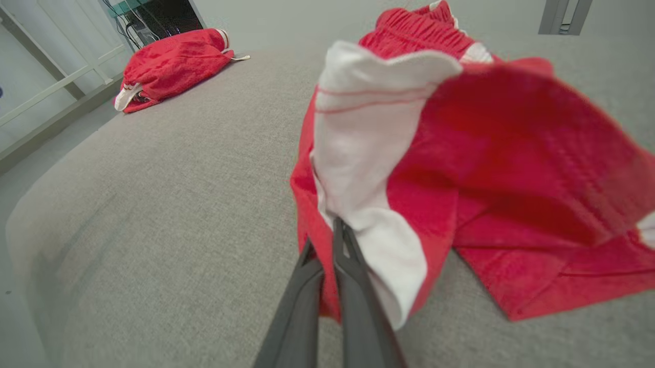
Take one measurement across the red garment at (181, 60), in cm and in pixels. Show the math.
True span ≈ 19.2 cm
Edge pixels: (121, 87), (228, 40)
Apparent span = √((228 - 121)² + (87 - 40)²) = 117 px
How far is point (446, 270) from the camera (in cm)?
10.6
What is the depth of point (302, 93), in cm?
24.6
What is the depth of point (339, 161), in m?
0.09
